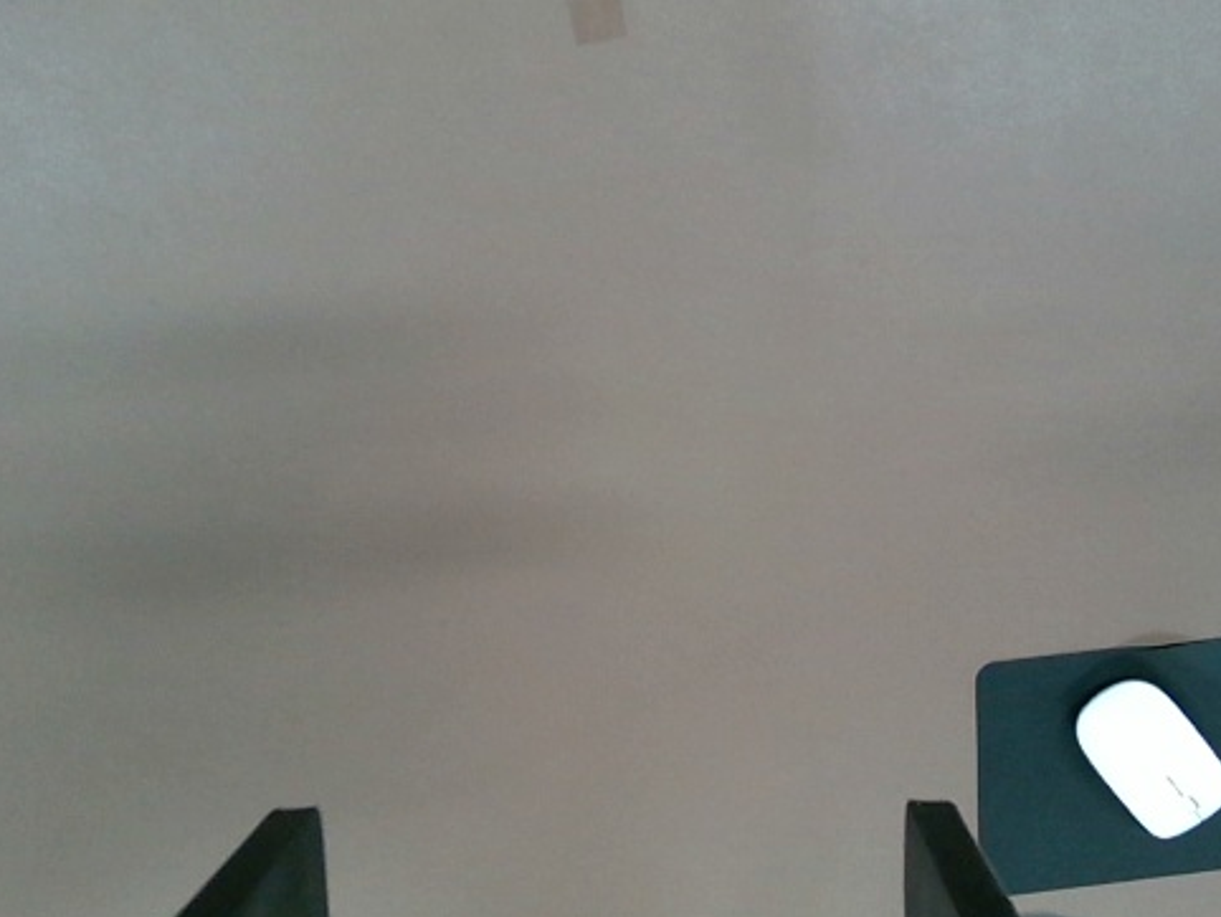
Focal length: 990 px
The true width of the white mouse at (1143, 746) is 0.055 metres.
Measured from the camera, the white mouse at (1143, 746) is 0.545 metres away.
